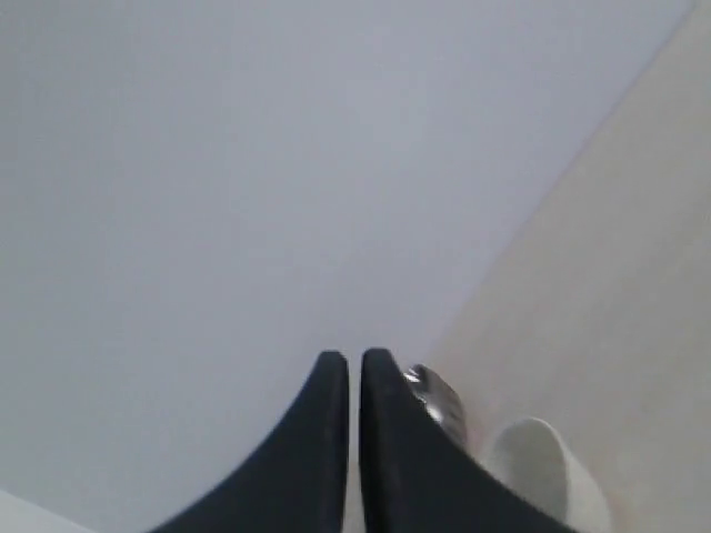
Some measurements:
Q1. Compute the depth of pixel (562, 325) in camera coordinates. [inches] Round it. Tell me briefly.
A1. The camera sees pixel (562, 325) at a depth of 20 inches.

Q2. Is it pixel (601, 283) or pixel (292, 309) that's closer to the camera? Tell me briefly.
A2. Looking at pixel (601, 283) and pixel (292, 309), the camera sits closer to pixel (601, 283).

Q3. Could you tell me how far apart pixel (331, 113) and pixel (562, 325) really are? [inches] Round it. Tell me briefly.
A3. A string stretched from pixel (331, 113) to pixel (562, 325) would measure 13 inches.

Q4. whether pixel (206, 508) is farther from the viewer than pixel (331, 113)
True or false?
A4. false

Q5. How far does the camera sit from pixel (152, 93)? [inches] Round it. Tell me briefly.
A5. The range from the camera to pixel (152, 93) is 24 inches.

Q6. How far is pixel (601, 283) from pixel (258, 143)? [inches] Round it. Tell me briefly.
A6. The real-world distance between pixel (601, 283) and pixel (258, 143) is approximately 15 inches.

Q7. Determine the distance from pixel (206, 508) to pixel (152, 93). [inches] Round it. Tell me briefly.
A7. The straight-line distance between pixel (206, 508) and pixel (152, 93) is 24 inches.

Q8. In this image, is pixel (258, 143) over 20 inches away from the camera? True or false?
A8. true

